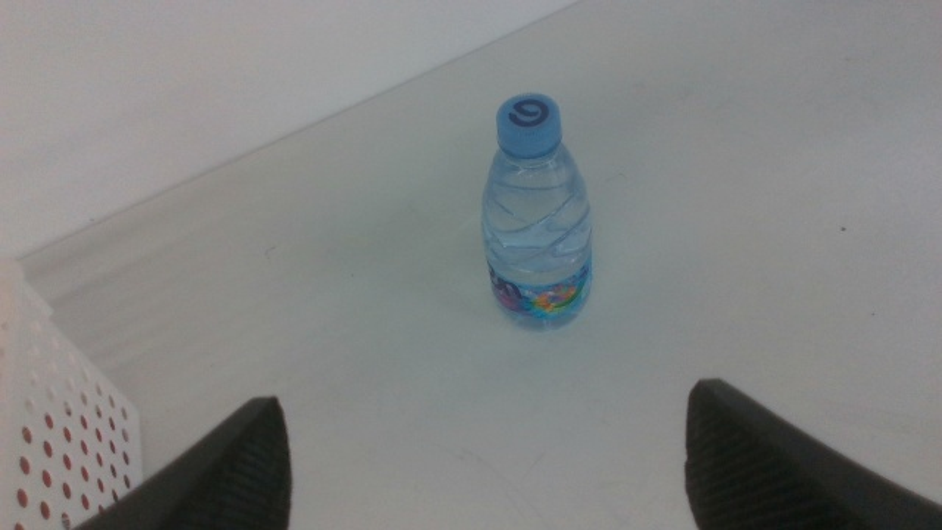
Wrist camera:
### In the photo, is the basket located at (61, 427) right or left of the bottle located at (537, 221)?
Left.

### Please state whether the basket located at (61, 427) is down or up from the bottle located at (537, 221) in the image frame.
Down.

